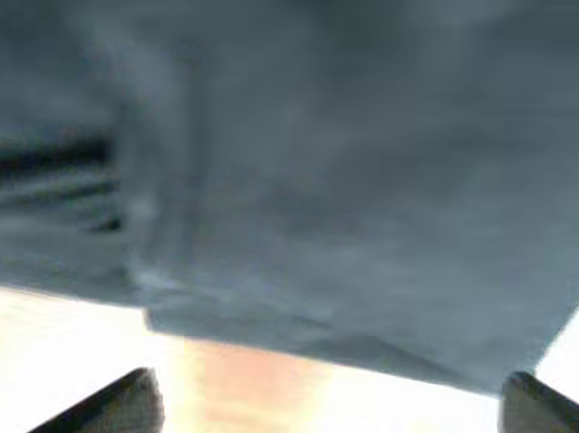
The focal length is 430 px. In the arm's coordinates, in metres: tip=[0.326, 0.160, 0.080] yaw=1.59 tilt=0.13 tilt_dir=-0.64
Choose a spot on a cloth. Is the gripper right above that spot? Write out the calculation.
Cloth: pixel (337, 175)
Where the gripper would land: (348, 206)
Gap right in the picture ≈ -0.005 m
Gap up in the picture ≈ 0.013 m
Picture right, in the arm's axes = (cos(yaw), sin(yaw)) = (cos(1.59), sin(1.59)) = (-0.019, 1.000)
Picture up, in the arm's axes = (-sin(yaw), cos(yaw)) = (-1.000, -0.019)
Move = gap right × picture right + gap up × picture up = -0.005 × (-0.019, 1.000) + 0.013 × (-1.000, -0.019) = (-0.013, -0.005) m
Target = tip + move = (0.326, 0.160) + (-0.013, -0.005) = (0.313, 0.155) m
Distance to move = √((-0.013)² + (-0.005)²) = 0.014 m
Lined up (within 0.02 m)? 0.014 < 0.02, so yes
